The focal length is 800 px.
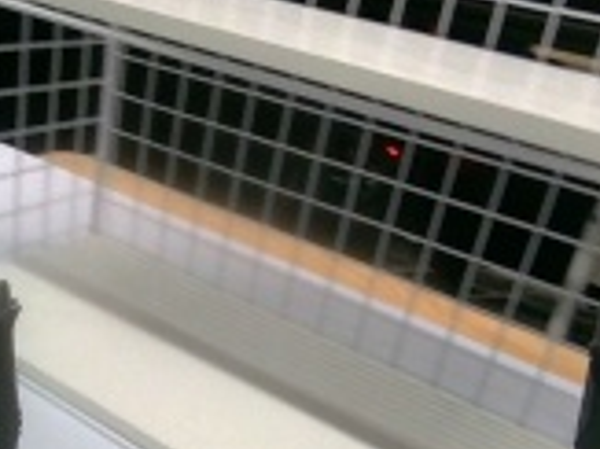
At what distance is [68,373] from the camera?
394 mm

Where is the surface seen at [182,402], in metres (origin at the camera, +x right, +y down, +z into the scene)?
(-0.059, 0.089, 0.391)

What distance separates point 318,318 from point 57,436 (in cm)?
19.8

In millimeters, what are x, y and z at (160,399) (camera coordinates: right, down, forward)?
(-70, 87, 390)

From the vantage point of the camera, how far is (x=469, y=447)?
1.330 ft

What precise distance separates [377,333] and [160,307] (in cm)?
14.1

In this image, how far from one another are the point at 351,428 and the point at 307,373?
0.166ft

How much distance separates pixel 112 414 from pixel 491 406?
21.4cm

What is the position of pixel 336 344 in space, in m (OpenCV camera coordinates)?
(0.021, 0.073, 0.484)

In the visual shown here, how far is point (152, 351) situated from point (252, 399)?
6.4cm

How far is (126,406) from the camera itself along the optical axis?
380mm

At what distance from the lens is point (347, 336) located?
49.7 centimetres

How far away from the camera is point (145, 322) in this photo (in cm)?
46.0

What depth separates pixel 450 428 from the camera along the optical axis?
419 millimetres

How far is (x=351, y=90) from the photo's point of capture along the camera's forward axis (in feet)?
0.905

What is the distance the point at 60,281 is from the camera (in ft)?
1.592

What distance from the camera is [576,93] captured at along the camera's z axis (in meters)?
0.320
